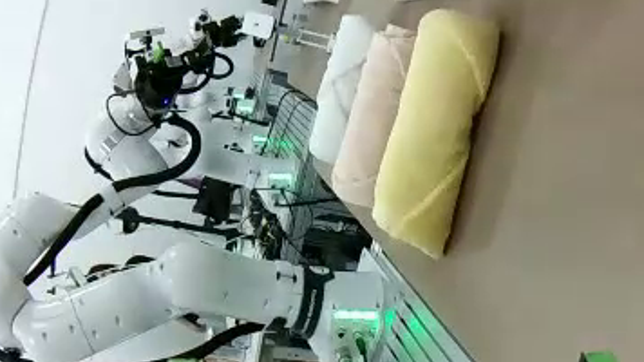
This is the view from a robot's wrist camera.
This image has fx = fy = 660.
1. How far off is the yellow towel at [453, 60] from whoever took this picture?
57.1 cm from the camera.
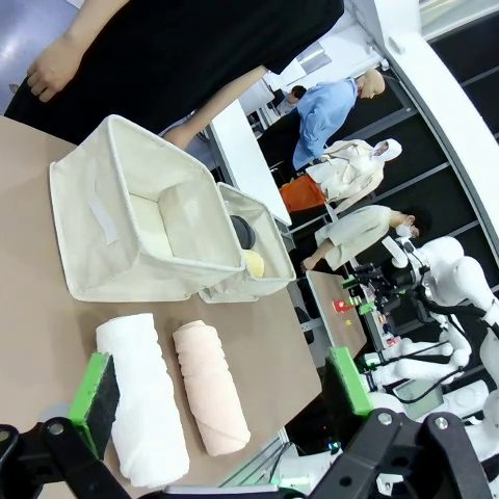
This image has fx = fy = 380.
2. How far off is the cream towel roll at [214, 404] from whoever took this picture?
53.7 cm from the camera.
